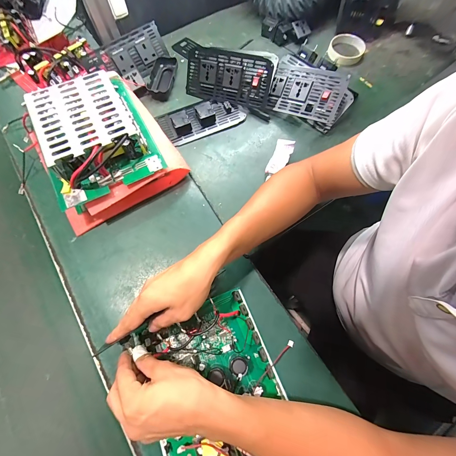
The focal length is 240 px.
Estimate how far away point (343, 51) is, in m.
0.582
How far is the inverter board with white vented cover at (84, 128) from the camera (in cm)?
40.9
